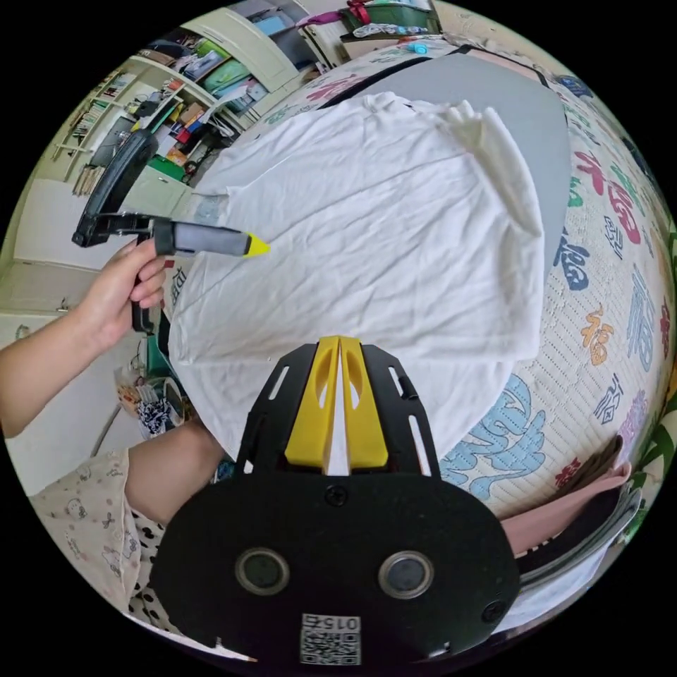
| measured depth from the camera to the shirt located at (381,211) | 214 mm |
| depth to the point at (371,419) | 71 mm |
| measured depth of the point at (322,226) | 242 mm |
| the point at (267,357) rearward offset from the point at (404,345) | 63 mm |
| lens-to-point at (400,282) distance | 210 mm |
